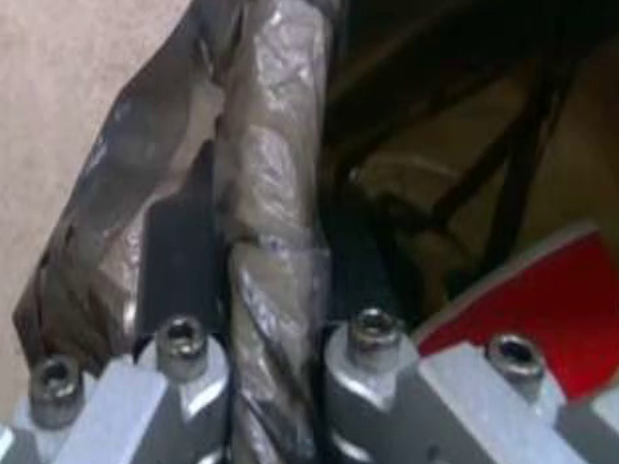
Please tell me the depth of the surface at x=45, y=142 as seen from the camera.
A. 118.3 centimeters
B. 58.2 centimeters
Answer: B.
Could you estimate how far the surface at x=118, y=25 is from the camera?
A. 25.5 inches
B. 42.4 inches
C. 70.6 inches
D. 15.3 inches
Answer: A.
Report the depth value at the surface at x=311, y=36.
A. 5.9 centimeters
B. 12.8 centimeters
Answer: B.
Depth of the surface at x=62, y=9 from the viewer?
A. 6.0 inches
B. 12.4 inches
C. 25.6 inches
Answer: C.
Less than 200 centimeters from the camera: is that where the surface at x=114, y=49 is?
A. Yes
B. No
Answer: A.
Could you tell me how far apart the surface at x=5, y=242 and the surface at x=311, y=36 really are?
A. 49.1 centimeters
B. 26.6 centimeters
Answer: A.
